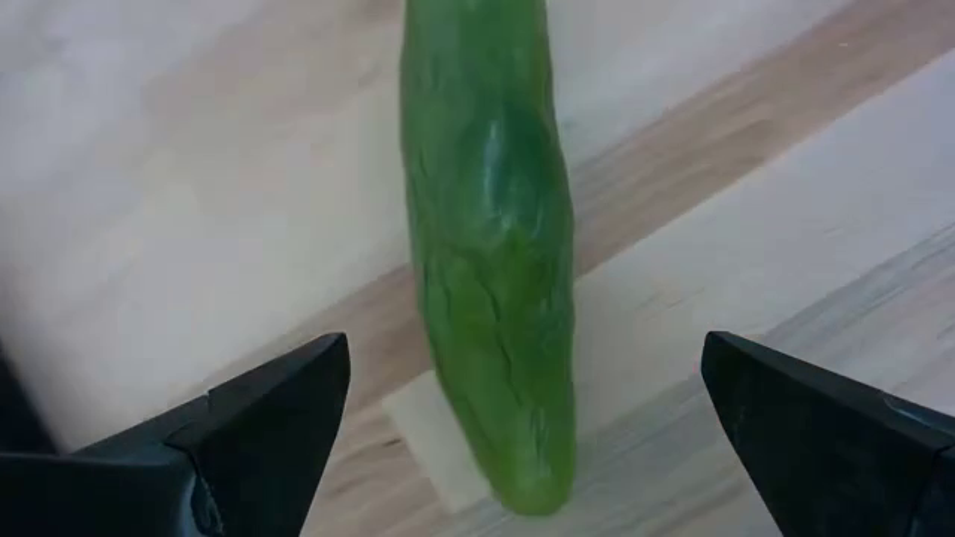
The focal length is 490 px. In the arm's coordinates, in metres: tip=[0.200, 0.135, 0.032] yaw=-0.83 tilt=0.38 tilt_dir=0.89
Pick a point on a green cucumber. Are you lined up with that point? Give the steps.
Green cucumber: pixel (493, 269)
Going straight down, the gripper lands at: (525, 350)
Offset right in the image ≈ -0.008 m
Offset up in the image ≈ 0.021 m
Image right, in the arm's axes = (cos(yaw), sin(yaw)) = (cos(-0.83), sin(-0.83)) = (0.675, -0.738)
Image up, in the arm's axes = (-sin(yaw), cos(yaw)) = (0.738, 0.675)
Move = offset right × image right + offset up × image up = -0.008 × (0.675, -0.738) + 0.021 × (0.738, 0.675) = (0.010, 0.020) m
New position = tip + move = (0.200, 0.135) + (0.010, 0.020) = (0.210, 0.155) m
Distance to move = √(0.010² + 0.020²) = 0.022 m
Lined up (within 0.02 m)? 0.022 ≥ 0.02, so no
